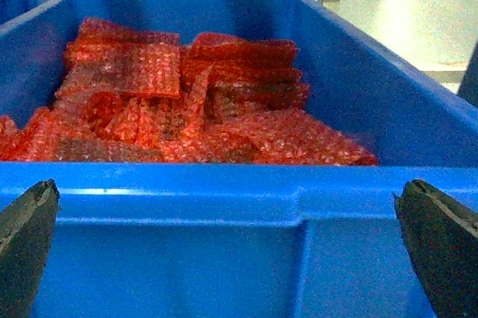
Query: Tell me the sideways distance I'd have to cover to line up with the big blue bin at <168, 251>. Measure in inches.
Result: It's 0.7 inches to the left.
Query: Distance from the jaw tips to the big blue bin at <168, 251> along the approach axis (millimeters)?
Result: It's 51 millimeters.
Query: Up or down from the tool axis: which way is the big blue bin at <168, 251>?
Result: Move the gripper down.
